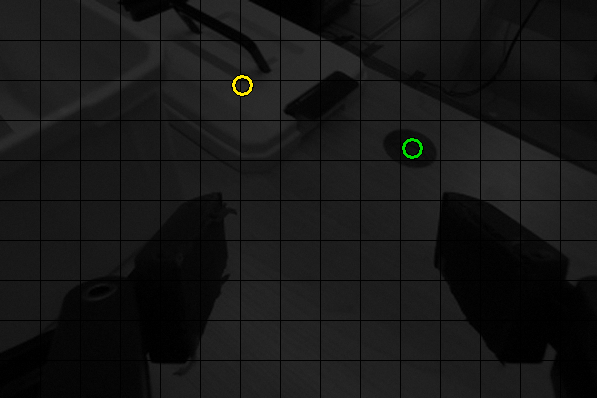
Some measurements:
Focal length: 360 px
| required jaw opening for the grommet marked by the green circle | 1.9 in |
